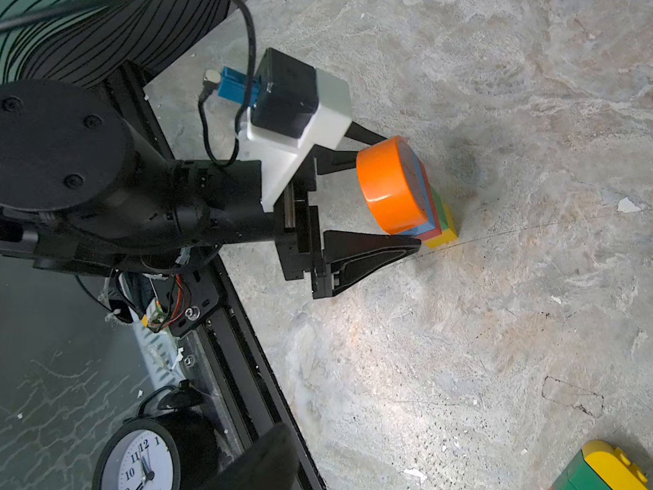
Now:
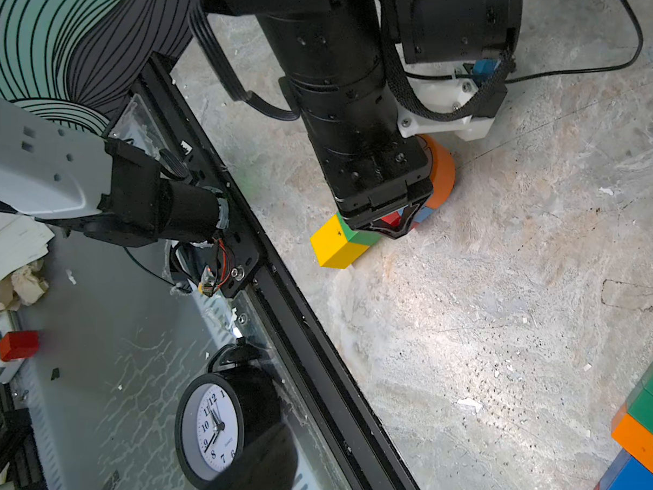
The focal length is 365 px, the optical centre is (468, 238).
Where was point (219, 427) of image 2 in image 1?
[148, 476]
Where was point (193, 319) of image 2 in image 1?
[129, 352]
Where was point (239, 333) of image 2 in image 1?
[182, 375]
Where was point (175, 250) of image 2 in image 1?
[119, 274]
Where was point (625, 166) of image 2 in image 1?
[573, 282]
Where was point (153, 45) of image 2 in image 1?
[129, 53]
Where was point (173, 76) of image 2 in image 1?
[147, 92]
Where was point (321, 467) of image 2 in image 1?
out of view
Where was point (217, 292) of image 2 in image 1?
[165, 329]
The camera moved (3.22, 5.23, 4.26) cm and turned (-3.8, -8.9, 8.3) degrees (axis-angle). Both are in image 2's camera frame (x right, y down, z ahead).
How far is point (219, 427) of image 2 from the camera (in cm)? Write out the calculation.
Match in image 1: (148, 476)
Lens distortion: small, but non-square pixels can throw off triangulation
Depth by eye: about 37.3 cm
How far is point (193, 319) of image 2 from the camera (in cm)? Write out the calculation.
Match in image 1: (129, 352)
Lens distortion: small, but non-square pixels can throw off triangulation
Depth by eye: about 45.3 cm
